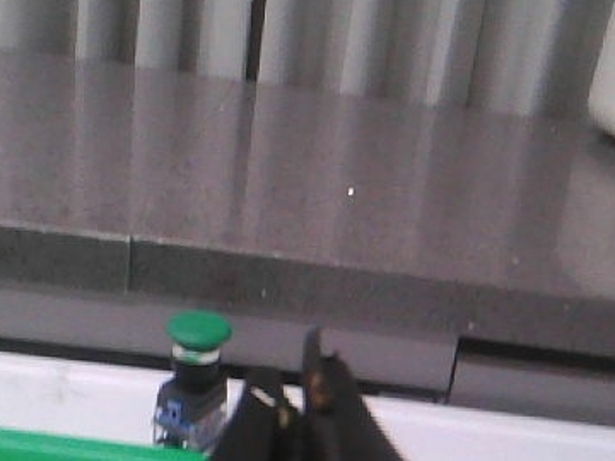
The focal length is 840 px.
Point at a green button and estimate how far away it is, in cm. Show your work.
Pixel: (195, 330)
Opposite edges: (168, 331), (231, 331)
Span in pixels = 231 − 168 = 63 px
Real span ≈ 3.6 cm
Distance from the camera = focal length × real span / span in pixels = 840 × 3.6 / 63 = 48.0 cm
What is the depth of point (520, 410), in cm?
58.8
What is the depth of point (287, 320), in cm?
57.0
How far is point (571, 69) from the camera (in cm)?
115.2
